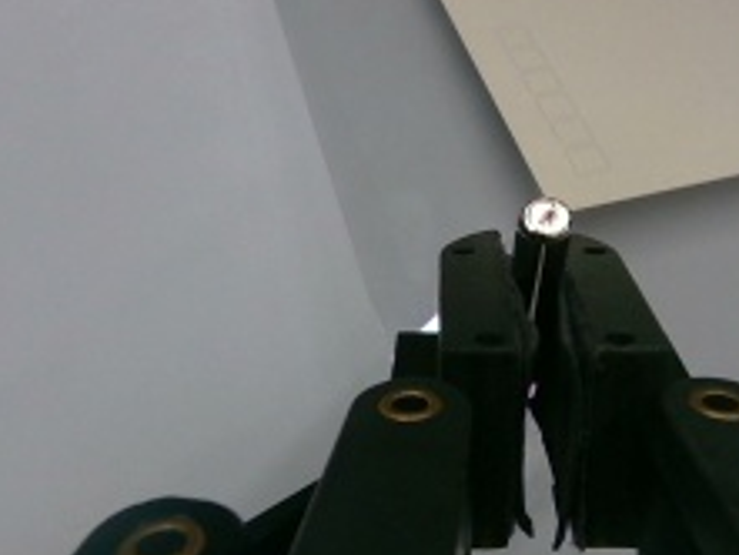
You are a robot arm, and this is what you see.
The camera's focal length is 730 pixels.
- Please tell me the depth of the spot at pixel (439,469) as seen from the camera.
- The camera is 6.6 cm from the spot at pixel (439,469).
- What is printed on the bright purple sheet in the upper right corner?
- The sheet in the upper right is tan rather than purple, and it has a faint row of outlined boxes on it.
- Depth to the spot at pixel (406,118), please.
- I'd say 20.6 cm.
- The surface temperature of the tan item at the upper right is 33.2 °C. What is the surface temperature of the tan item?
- The tan item's surface temperature is 33.2 °C.
- I want to know how far the spot at pixel (322,506) is from the camera.
- Looks like 6.3 cm.
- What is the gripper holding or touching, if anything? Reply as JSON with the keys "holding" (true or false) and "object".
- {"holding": true, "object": "small dark cylinder with a shiny round metal end"}
- Tell me: the small metal pin at (543,222) or the spot at pixel (252,162), which is nearer the camera?
- Should be the small metal pin at (543,222).
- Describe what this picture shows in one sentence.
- A black gripper holds a small dark cylinder with a shiny round end above a grey surface, with the corner of a tan, paper-like item at the upper right.
